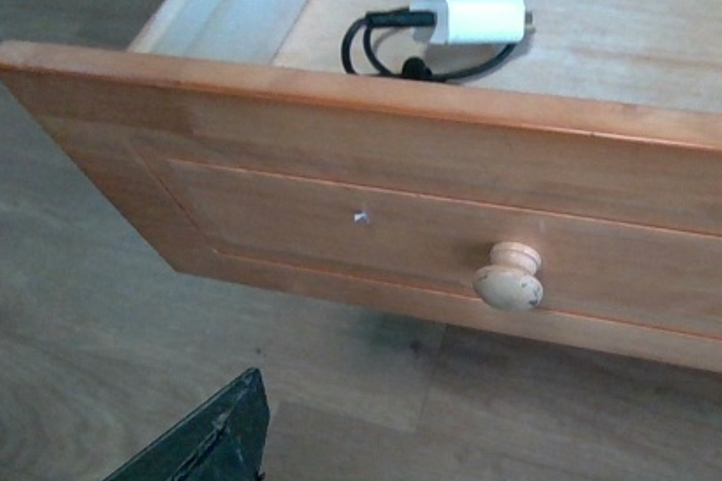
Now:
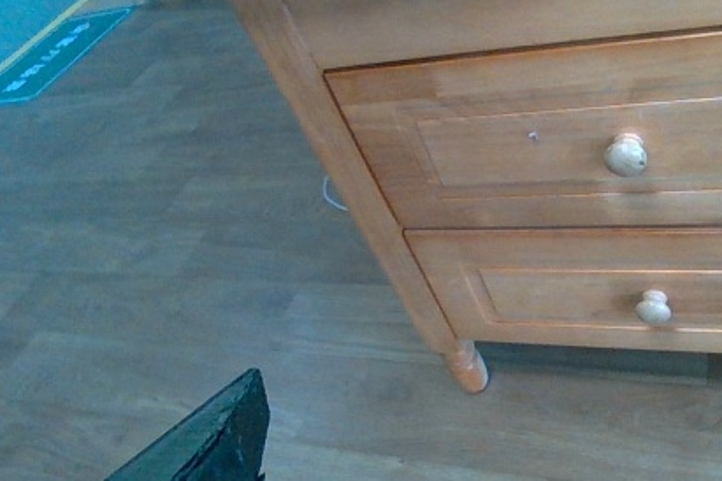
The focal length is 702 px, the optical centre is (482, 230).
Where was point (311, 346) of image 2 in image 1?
hidden
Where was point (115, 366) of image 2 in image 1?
out of view
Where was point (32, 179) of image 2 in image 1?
out of view
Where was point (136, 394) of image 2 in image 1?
out of view
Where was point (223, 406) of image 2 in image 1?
on the gripper
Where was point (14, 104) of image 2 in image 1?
out of view
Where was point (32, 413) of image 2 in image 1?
out of view
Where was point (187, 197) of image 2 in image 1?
out of view
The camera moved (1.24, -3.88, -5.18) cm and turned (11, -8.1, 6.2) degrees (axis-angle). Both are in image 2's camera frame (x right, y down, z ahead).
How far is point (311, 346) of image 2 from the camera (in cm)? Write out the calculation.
Same point in image 1: hidden, so can't triangulate
Estimated depth ≈ 86.7 cm
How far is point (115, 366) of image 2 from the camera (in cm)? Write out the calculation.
Same point in image 1: out of view, so can't triangulate
Estimated depth ≈ 95.3 cm
